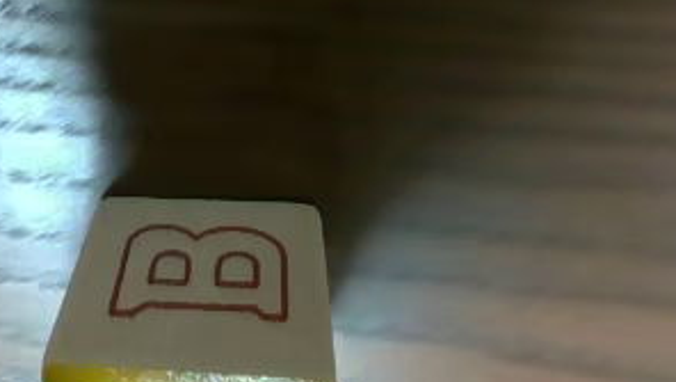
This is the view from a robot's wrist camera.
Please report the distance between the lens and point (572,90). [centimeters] Around 9.4cm.
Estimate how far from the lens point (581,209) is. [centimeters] Estimated at 10.4cm.
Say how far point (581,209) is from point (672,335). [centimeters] 2.7cm or so.
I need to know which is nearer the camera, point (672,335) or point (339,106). That's point (339,106).
